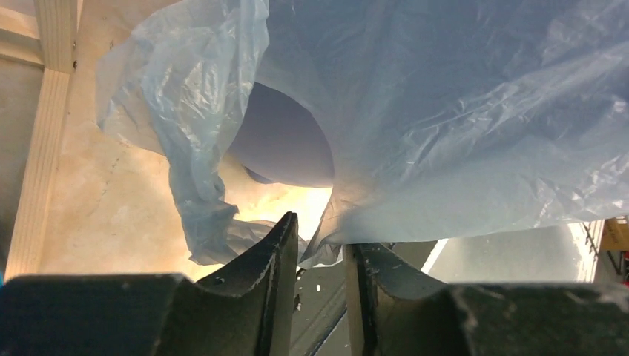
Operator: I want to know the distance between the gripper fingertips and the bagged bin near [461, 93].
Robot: About 85 millimeters
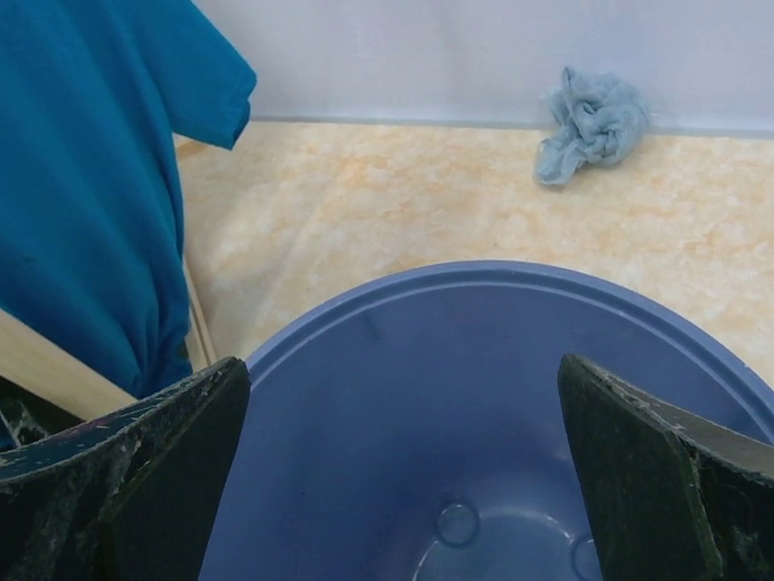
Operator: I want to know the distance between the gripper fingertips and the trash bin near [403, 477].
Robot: About 236 millimeters
